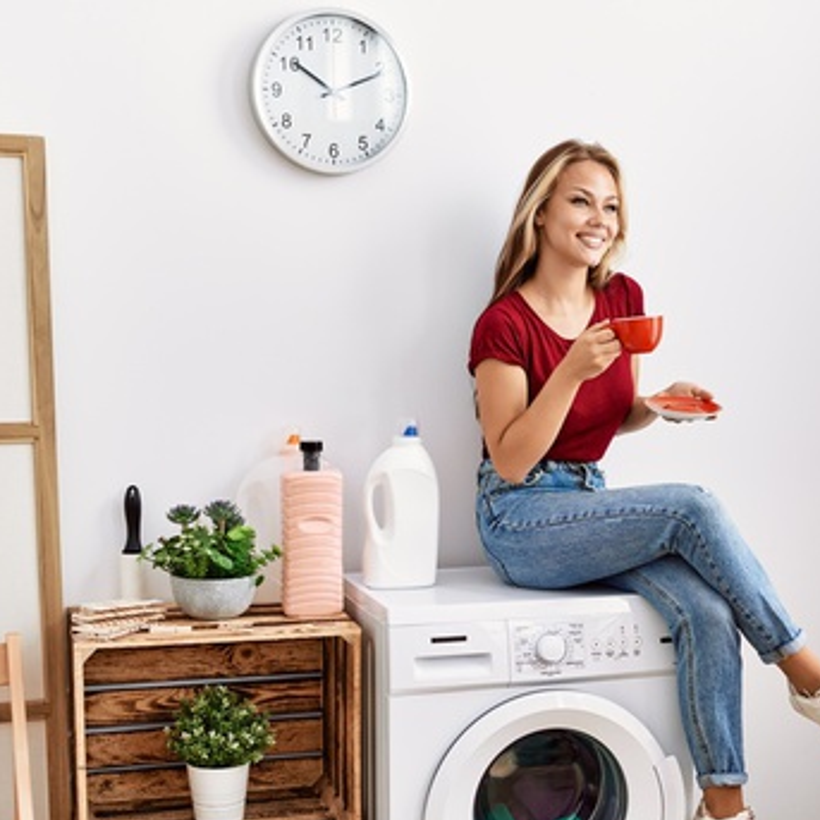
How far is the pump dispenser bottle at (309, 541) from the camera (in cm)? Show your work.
Edge pixels: (311, 439), (312, 620)
Real span ≈ 33.4 cm
Span in the image = √((312 − 311)² + (620 − 439)²) = 181 px
Focal length ≈ 1580 px
Depth = focal length × real span / span in the image = 1580 × 33.4 / 181 = 291.6 cm
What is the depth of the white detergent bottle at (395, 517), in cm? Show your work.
Edge pixels: (407, 424), (404, 590)
Real span ≈ 31.4 cm
Span in the image = √((407 − 404)² + (590 − 424)²) = 166 px
Depth = focal length × real span / span in the image = 1580 × 31.4 / 166 = 298.9 cm
